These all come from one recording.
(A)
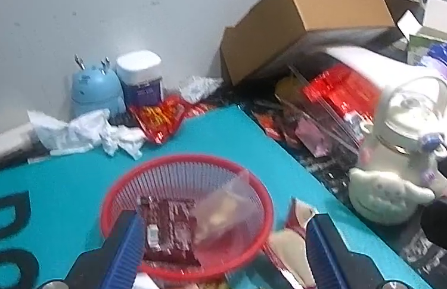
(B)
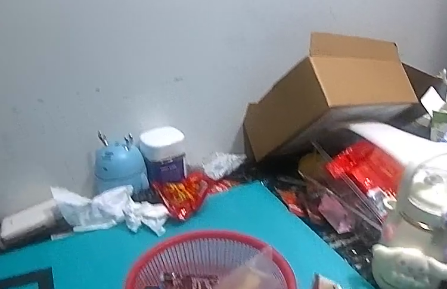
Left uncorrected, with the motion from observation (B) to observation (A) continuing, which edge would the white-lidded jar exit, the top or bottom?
Top
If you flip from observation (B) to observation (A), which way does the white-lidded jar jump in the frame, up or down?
Up
